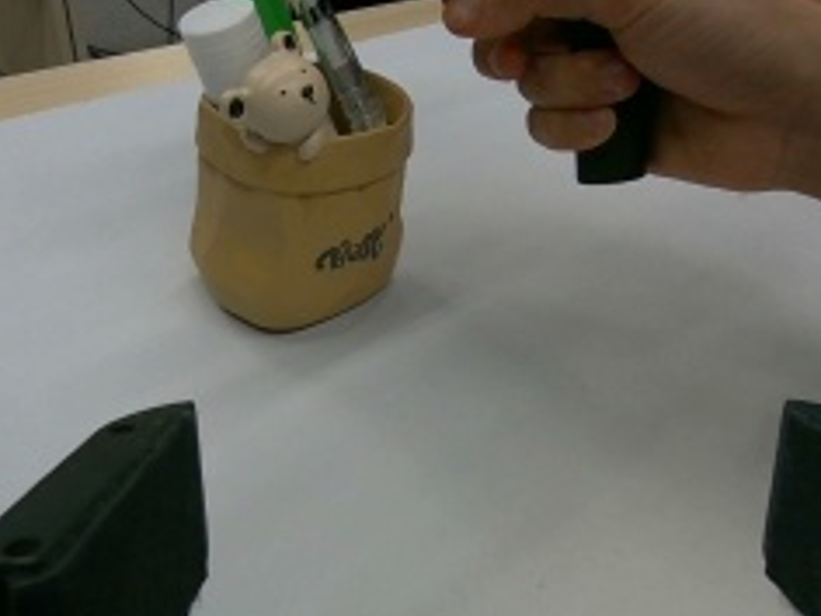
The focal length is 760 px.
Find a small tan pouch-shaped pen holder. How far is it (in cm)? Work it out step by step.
Location: (297, 220)
Edge pixels: (196, 201), (398, 201)
Size in the image = 398 - 196 = 202 px
Real size ~ 7.4 cm
Depth = focal length * real size / size in the image = 760 * 7.4 / 202 = 27.8 cm
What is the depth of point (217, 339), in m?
0.287
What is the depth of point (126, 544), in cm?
7.6
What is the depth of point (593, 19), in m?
0.225
